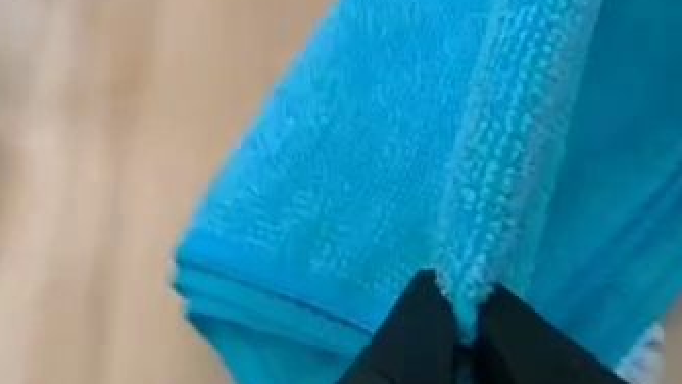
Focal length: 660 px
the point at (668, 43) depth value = 14 centimetres
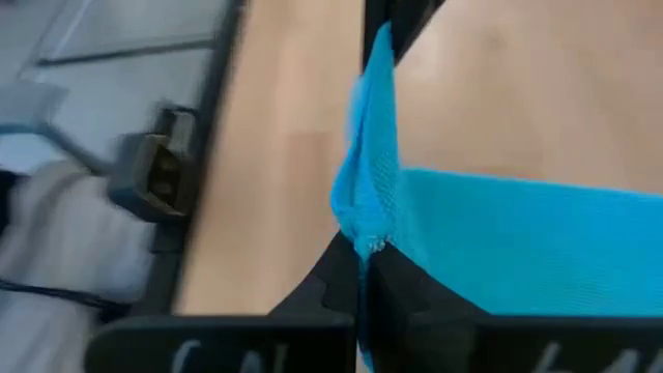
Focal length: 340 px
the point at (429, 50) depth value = 28 centimetres
